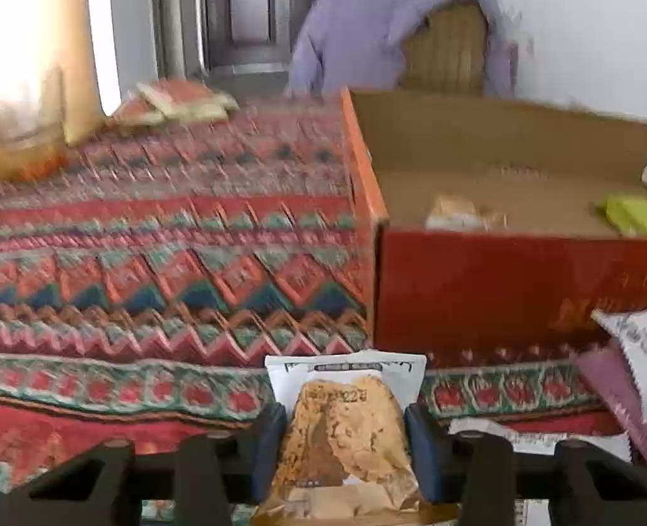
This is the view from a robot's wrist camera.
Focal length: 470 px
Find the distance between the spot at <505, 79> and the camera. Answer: 111.9 cm.
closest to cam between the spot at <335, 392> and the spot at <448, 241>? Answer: The spot at <335, 392>.
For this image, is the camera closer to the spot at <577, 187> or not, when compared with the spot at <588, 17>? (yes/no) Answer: Yes.
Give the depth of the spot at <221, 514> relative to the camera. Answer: 6.6 cm.
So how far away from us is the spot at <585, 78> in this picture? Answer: 134.7 cm.
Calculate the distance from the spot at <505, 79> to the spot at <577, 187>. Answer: 88.0 cm.
